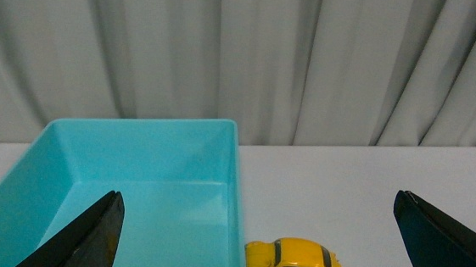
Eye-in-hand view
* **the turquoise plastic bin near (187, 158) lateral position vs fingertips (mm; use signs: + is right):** -59
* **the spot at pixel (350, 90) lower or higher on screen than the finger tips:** higher
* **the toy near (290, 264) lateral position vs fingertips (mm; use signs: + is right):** 58
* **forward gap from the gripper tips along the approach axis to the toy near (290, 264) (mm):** 142
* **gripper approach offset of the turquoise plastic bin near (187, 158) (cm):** 30.6
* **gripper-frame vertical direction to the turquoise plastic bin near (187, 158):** down
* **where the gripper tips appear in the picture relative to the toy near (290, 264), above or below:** above
